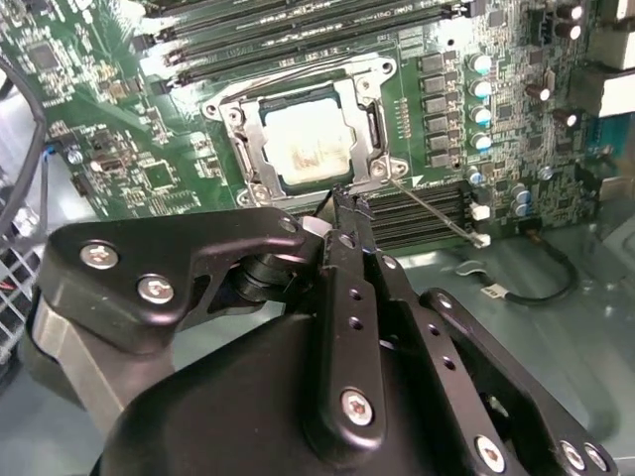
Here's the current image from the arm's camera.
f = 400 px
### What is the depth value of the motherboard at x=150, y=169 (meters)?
0.230 meters.

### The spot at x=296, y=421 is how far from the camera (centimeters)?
6.3 centimeters.

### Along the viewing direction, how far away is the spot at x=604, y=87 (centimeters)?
17.3 centimeters.

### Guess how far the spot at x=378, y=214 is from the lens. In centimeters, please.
24.1 centimeters.

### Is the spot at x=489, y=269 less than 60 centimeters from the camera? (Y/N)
Y.

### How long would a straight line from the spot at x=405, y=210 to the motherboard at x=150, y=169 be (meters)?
0.153 meters.

